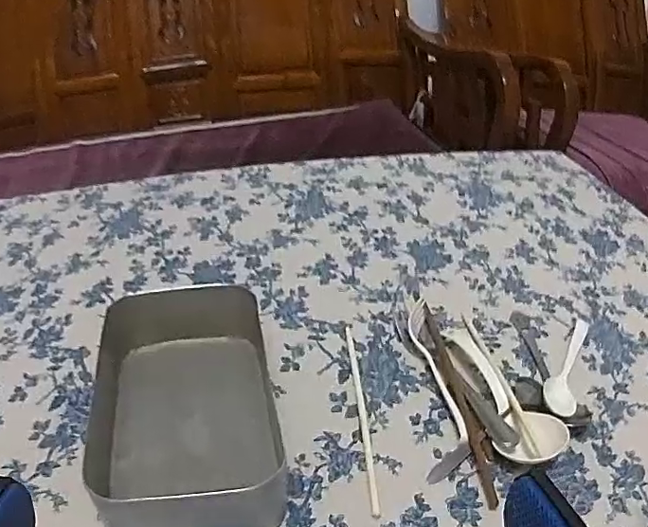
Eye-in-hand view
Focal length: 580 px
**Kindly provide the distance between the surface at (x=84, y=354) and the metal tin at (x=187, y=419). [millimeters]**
129 millimeters

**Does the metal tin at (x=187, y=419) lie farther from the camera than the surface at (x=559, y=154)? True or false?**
false

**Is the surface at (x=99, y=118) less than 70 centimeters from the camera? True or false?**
false

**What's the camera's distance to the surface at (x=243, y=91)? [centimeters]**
138.8 centimeters

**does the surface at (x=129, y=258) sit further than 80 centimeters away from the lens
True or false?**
false

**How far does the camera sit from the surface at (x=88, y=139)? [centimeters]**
130.8 centimeters

